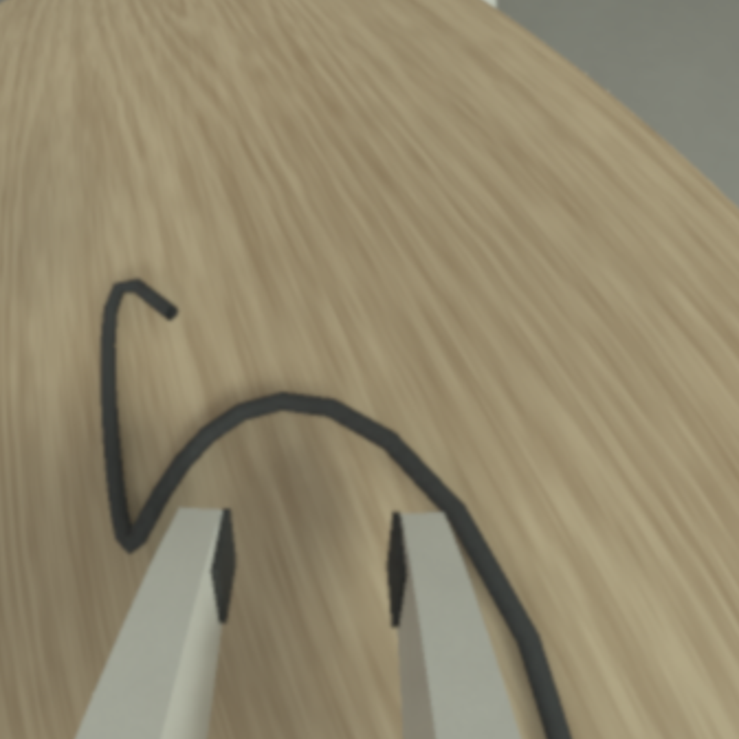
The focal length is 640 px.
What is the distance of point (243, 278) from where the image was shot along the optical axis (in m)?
0.180

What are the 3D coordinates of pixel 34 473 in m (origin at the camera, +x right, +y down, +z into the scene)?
(-0.092, 0.031, 0.158)

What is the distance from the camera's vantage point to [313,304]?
0.560ft

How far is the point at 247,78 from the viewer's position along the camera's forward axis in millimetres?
238

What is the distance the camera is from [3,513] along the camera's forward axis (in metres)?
0.153

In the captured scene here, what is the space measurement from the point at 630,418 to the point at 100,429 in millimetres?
135

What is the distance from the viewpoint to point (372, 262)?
0.174m

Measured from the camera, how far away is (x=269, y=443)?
0.497ft

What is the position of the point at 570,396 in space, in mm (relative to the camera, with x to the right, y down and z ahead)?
(47, 7, 143)

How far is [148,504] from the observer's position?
0.143 meters

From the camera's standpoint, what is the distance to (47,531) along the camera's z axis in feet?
0.487

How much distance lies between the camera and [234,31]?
0.865 ft

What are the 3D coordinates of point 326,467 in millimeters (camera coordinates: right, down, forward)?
(-10, 23, 146)
